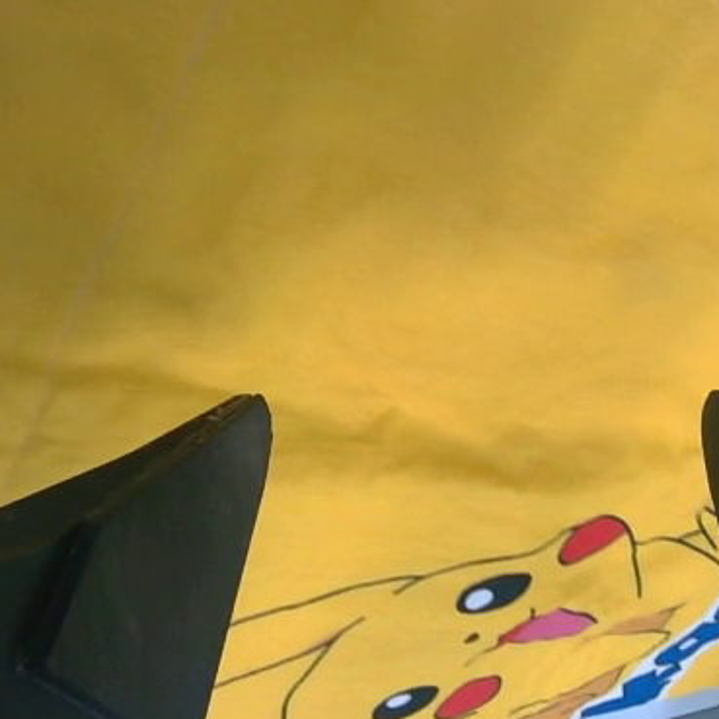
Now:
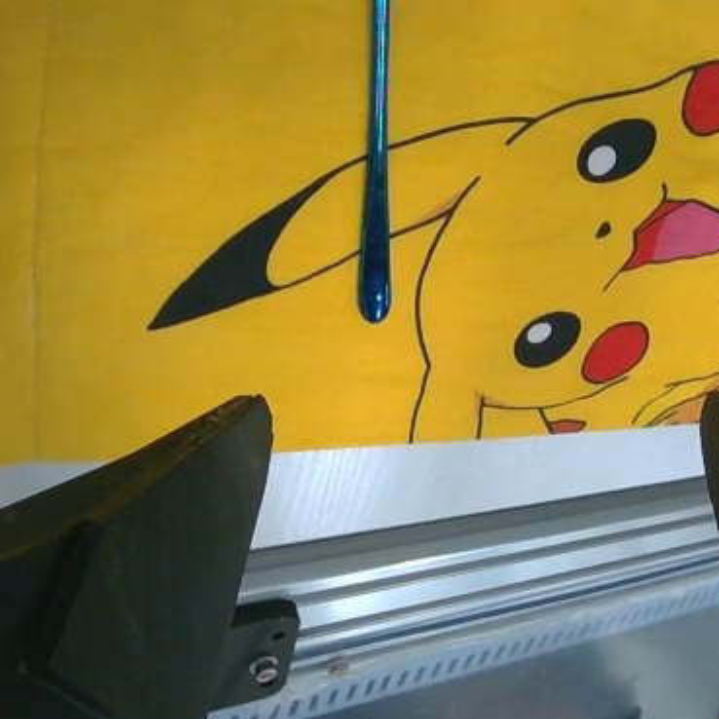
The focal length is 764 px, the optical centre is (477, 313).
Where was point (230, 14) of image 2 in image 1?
hidden
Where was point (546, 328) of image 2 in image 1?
[406, 697]
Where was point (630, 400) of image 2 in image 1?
out of view
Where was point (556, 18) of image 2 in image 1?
[456, 517]
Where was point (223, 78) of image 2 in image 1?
hidden
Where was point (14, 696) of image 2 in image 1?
on the gripper
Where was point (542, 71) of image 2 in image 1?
[436, 548]
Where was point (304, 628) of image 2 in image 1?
out of view
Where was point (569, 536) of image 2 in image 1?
out of view
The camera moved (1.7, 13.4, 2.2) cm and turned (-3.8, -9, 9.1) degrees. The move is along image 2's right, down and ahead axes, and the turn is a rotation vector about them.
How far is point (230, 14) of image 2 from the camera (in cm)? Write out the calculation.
Same point in image 1: hidden, so can't triangulate
Depth by eye ≈ 18.9 cm
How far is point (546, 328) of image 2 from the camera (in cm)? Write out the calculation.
Same point in image 1: (406, 697)
Lens distortion: small
Without the rotation = (406, 697) rotated by (3.8, 9, -9.1) degrees = (582, 634)
Parallax in y = 634 - 328 = 306 px
Pixels from centre = 634 - 313 = 321 px
Depth = (focal length · move down - pixels from centre · move ahead) / parallax = (764 · 13.4 - 321 · 2.2) / 306 = (10237.6 - 706.2) / 306 = 9531.4 / 306 = 31.1 cm
